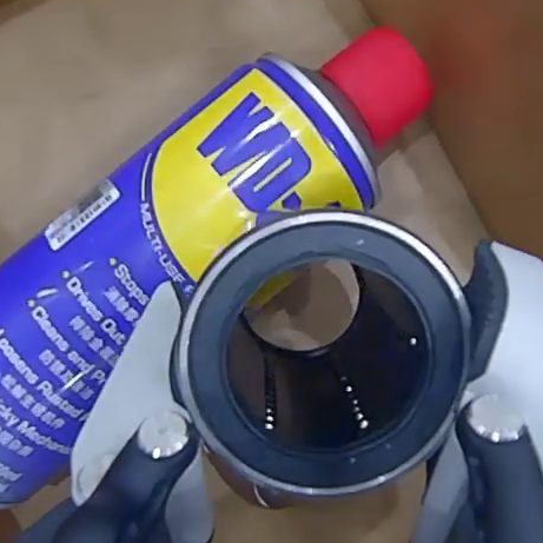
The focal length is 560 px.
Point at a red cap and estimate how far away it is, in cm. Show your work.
Position in the image: (377, 80)
Opposite edges: (353, 42), (414, 122)
Size in pixels = √((414 − 353)² + (122 − 42)²) = 101 px
Real size ≈ 3.3 cm
Distance from the camera = focal length × real size ÷ size in pixels = 560 × 3.3 ÷ 101 = 18.3 cm
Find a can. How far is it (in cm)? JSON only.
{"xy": [123, 266], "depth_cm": 15.6}
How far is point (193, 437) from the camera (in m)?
0.091
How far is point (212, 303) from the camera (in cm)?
9.7
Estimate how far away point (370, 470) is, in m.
0.095
